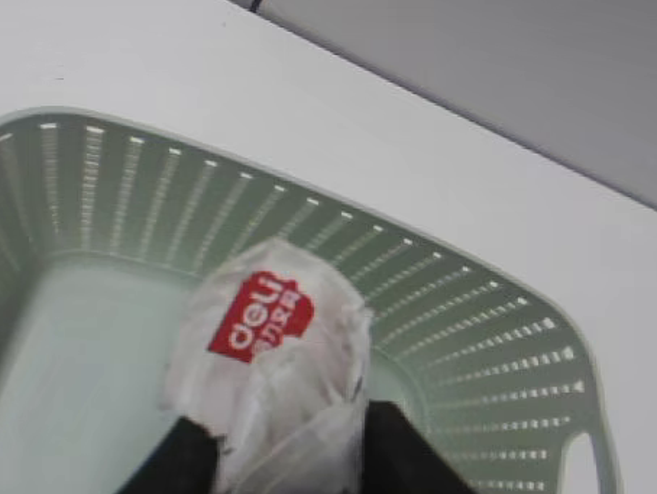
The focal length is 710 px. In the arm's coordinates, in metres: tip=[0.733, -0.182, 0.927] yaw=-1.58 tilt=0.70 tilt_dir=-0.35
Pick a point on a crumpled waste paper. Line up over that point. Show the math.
Crumpled waste paper: pixel (272, 357)
Where the gripper would land: (292, 463)
Gap right in the picture: about -0.007 m
Gap up in the picture: about 0.016 m
Picture right, in the arm's axes = (cos(yaw), sin(yaw)) = (cos(-1.58), sin(-1.58)) = (-0.009, -1.000)
Picture up, in the arm's axes = (-sin(yaw), cos(yaw)) = (1.000, -0.009)
Move = gap right * picture right + gap up * picture up = -0.007 * (-0.009, -1.000) + 0.016 * (1.000, -0.009) = (0.016, 0.007) m
Target = tip + move = (0.733, -0.182) + (0.016, 0.007) = (0.749, -0.175) m
Length of the move = sqrt(0.016^2 + 0.007^2) = 0.017 m
Lined up before moving (within 0.02 m)? 0.017 < 0.02, so yes
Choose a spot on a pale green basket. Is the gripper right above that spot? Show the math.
Pale green basket: pixel (107, 174)
Where the gripper would land: (292, 463)
Gap right in the picture: about -0.031 m
Gap up in the picture: about 0.089 m
Picture right, in the arm's axes = (cos(yaw), sin(yaw)) = (cos(-1.58), sin(-1.58)) = (-0.009, -1.000)
Picture up, in the arm's axes = (-sin(yaw), cos(yaw)) = (1.000, -0.009)
Move = gap right * picture right + gap up * picture up = -0.031 * (-0.009, -1.000) + 0.089 * (1.000, -0.009) = (0.089, 0.030) m
Target = tip + move = (0.733, -0.182) + (0.089, 0.030) = (0.822, -0.152) m
Length of the move = sqrt(0.089^2 + 0.030^2) = 0.094 m
Lined up (within 0.02 m)? 0.094 >= 0.02, so no
